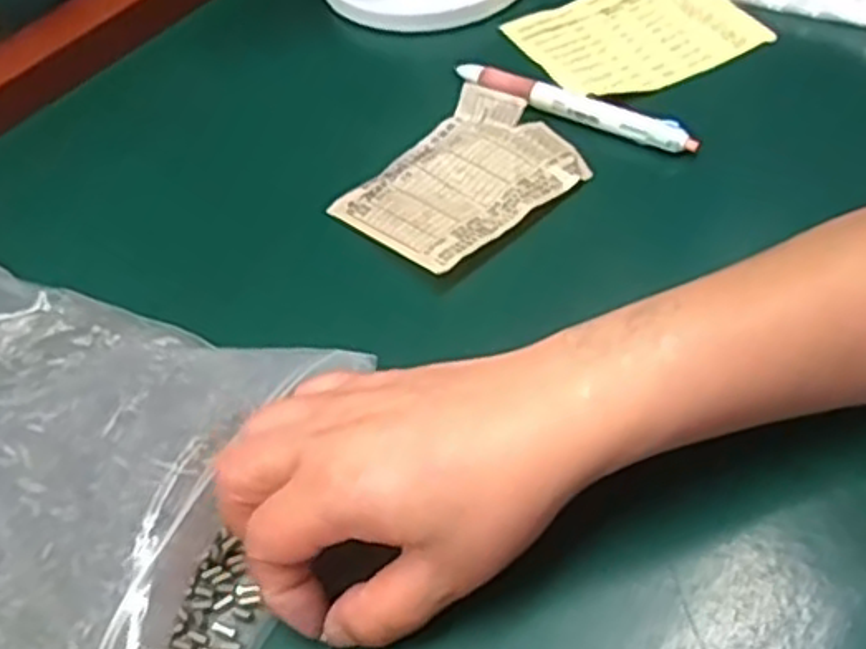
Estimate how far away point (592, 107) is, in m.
0.48
